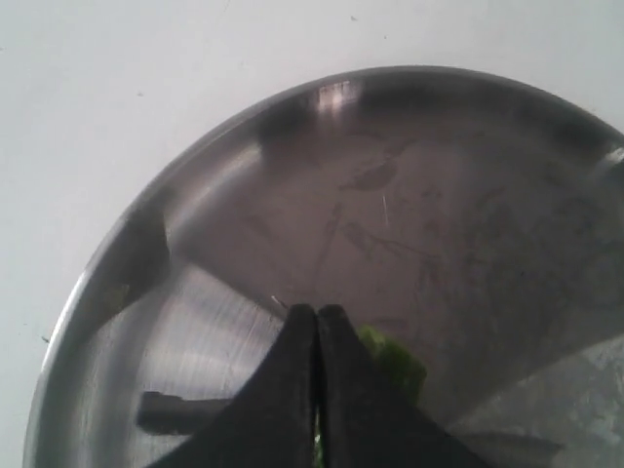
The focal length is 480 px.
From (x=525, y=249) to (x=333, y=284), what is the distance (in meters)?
0.079

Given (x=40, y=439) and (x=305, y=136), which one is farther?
(x=305, y=136)

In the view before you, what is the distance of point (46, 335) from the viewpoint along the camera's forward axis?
0.524ft

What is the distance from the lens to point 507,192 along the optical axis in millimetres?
197

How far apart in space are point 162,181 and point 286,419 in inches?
4.88

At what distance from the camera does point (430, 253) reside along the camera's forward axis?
0.609ft

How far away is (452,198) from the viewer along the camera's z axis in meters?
0.192

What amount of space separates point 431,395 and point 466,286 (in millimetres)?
42

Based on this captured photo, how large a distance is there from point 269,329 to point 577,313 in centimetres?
12.1

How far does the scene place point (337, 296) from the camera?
6.91 inches

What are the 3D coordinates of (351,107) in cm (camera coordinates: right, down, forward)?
(1.6, -4.2, 19.1)

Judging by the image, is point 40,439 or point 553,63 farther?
point 553,63

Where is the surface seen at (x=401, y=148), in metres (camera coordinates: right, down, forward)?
(0.037, -0.026, 0.194)

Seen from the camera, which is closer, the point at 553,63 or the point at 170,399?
the point at 170,399

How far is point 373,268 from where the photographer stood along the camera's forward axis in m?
0.180

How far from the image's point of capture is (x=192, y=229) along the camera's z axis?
173mm

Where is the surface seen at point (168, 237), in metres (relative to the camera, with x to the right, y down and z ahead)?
(-0.050, 0.009, 0.171)

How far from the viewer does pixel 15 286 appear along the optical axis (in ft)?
0.531

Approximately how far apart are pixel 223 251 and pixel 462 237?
0.093m

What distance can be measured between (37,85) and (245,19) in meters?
0.083

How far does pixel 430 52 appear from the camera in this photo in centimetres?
21.0
